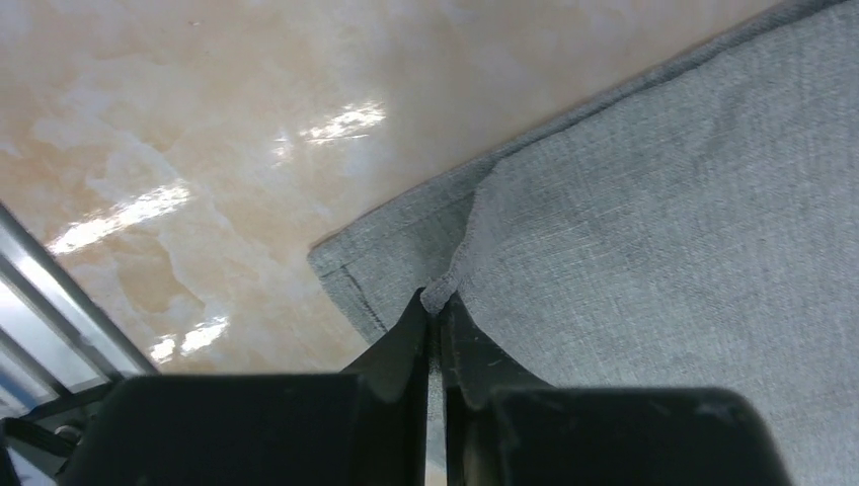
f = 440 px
How far is the grey-green cloth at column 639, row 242 from my fingertips?
(a) 13.7 cm
(b) 7.6 cm
(c) 24.6 cm
(d) 4.2 cm

b

